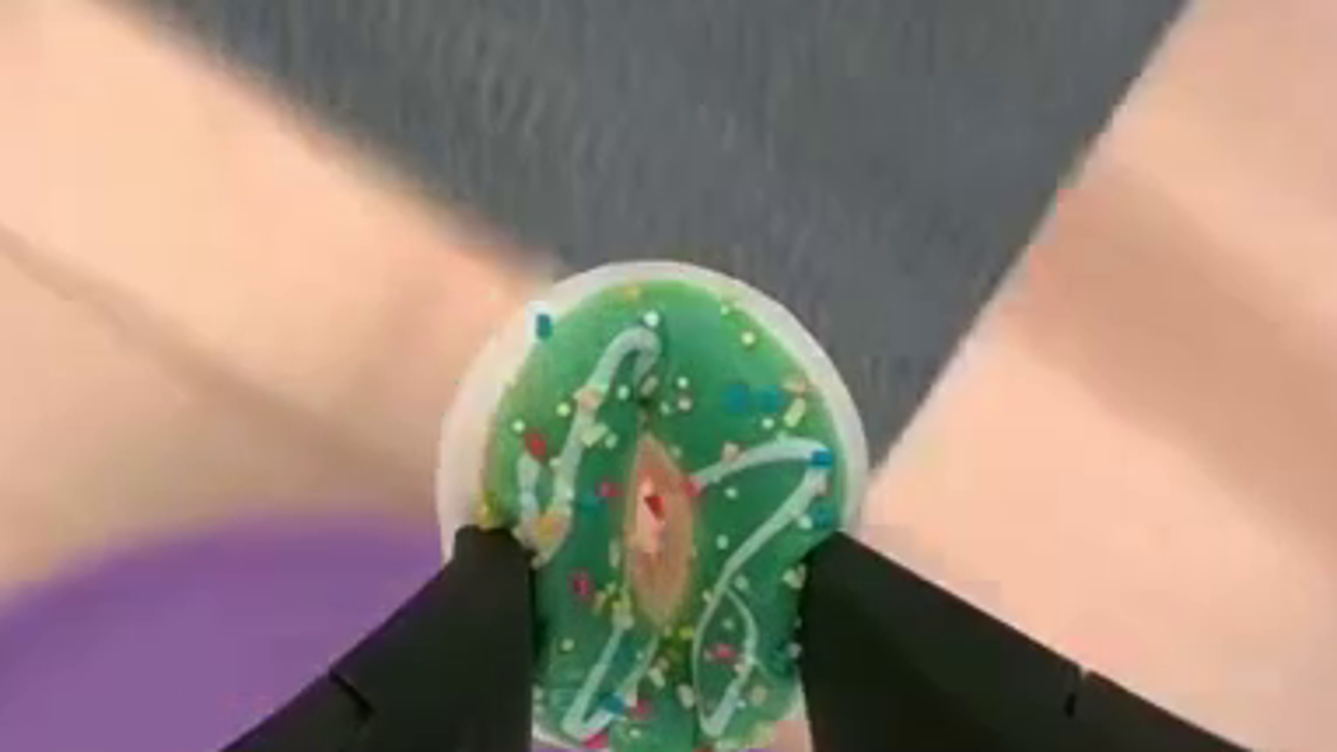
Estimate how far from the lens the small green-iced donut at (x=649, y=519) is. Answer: 10.3 centimeters
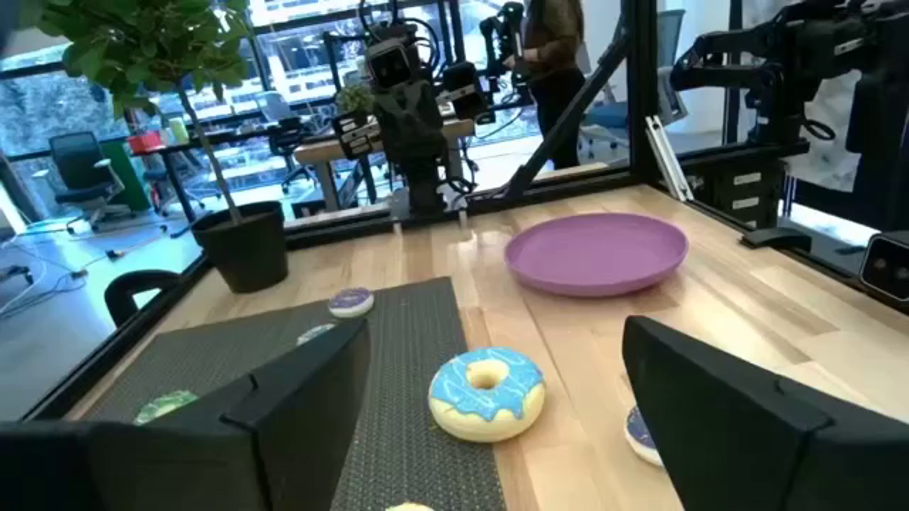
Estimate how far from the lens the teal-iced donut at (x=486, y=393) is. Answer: 30.7 centimeters
